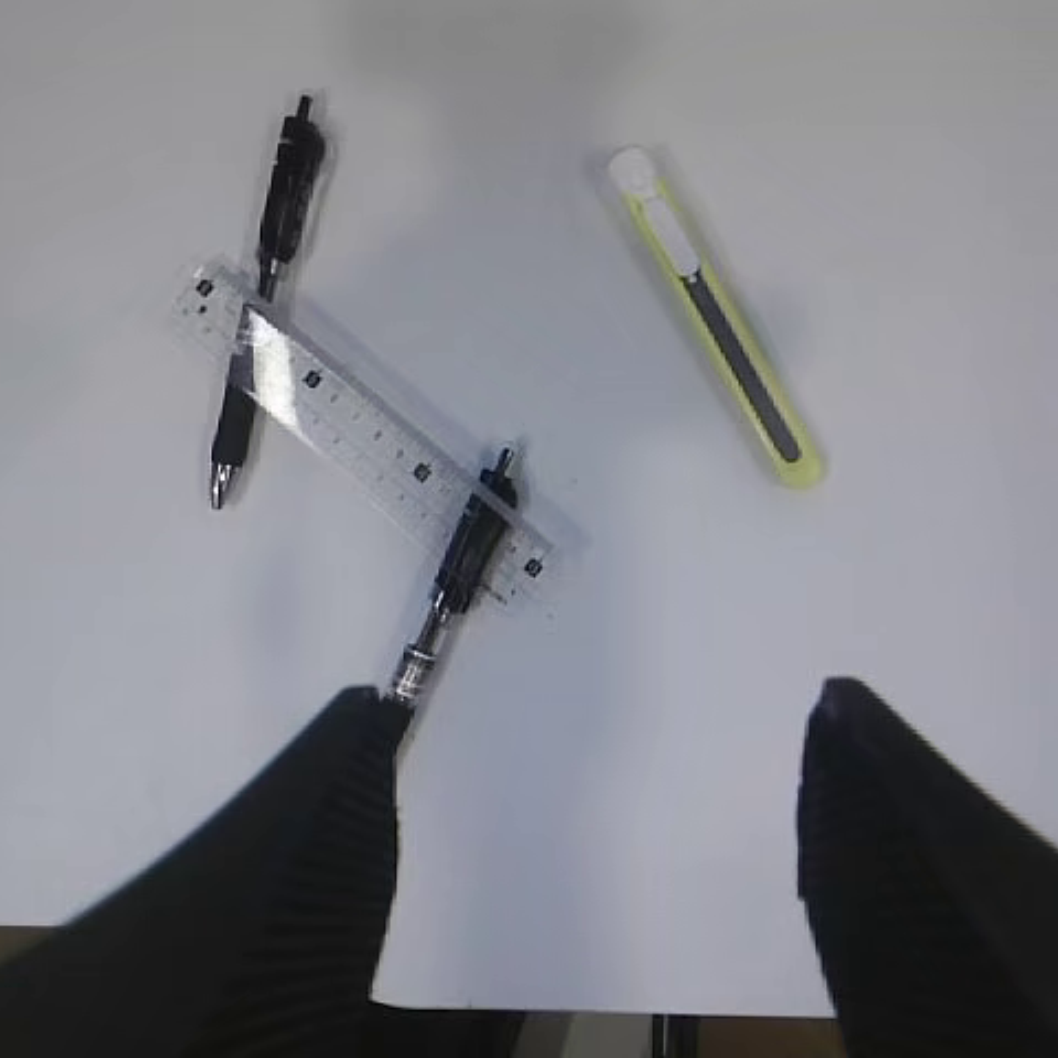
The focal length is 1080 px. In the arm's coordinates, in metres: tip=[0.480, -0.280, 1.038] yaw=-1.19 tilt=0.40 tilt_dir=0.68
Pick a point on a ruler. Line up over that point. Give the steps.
Ruler: pixel (364, 426)
Going straight down, the gripper lands at: (665, 527)
Error right in the picture ≈ -0.102 m
Error up in the picture ≈ 0.035 m
Picture right, in the arm's axes = (cos(yaw), sin(yaw)) = (cos(-1.19), sin(-1.19)) = (0.372, -0.928)
Picture up, in the arm's axes = (-sin(yaw), cos(yaw)) = (0.928, 0.372)
Move = error right × picture right + error up × picture up = -0.102 × (0.372, -0.928) + 0.035 × (0.928, 0.372) = (-0.005, 0.108) m
New position = tip + move = (0.480, -0.280) + (-0.005, 0.108) = (0.475, -0.172) m
Distance to move = √((-0.005)² + 0.108²) = 0.108 m
Lined up already (within 0.02 m)? 0.108 ≥ 0.02, so no
